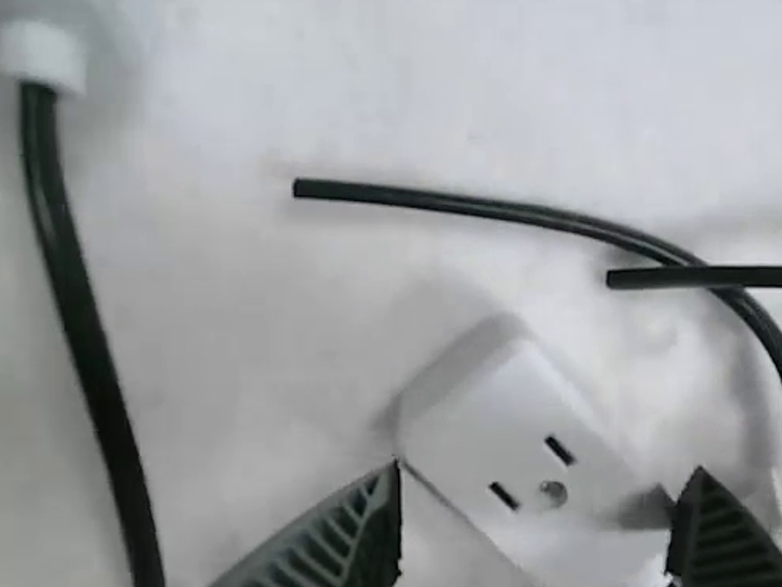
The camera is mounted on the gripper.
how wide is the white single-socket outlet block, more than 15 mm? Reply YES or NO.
YES
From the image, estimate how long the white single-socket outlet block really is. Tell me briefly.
I'd say 55 mm.
